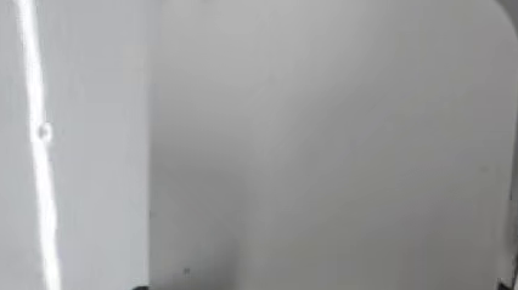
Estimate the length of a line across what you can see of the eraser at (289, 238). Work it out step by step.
Actual span: about 5.9 cm
Edges: (151, 237), (502, 241)
Span in pixels = sqrt((502 - 151)^2 + (241 - 237)^2) = 351 px
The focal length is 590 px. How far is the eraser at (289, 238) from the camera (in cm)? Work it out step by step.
Depth = focal length * actual span / span in pixels = 590 * 5.9 / 351 = 9.9 cm
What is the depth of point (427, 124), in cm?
9.5
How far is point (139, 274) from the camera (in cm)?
17.7
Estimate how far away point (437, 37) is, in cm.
9.3
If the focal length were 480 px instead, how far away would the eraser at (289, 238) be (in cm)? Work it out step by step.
Depth = focal length * actual span / span in pixels = 480 * 5.9 / 351 = 8.1 cm
